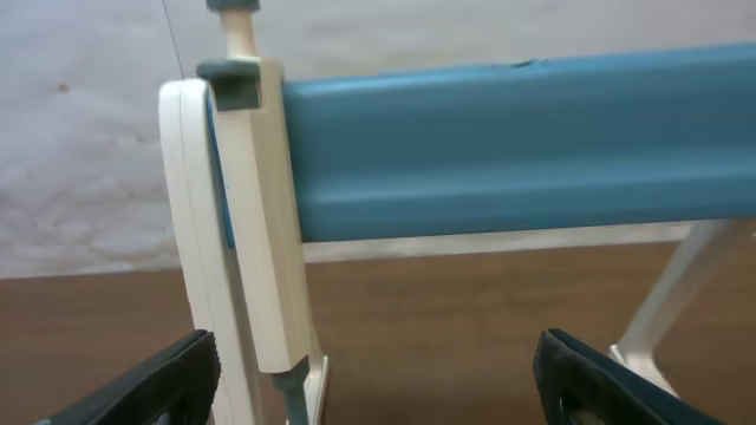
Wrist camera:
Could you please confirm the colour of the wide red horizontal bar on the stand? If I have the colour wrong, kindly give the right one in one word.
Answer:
Blue
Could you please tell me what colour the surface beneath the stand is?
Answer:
The surface beneath the stand is brown.
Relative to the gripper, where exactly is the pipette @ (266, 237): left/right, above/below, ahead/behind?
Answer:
Reaching the pipette @ (266, 237) means the fingers travel 4.2 centimeters to the left, 0.2 centimeters up and 5.2 centimeters forward.
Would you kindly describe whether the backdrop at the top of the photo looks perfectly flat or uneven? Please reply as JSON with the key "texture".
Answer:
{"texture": "uneven"}
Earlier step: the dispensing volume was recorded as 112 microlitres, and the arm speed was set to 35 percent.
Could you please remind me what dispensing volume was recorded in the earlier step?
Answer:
The recorded dispensing volume was 112 microlitres.
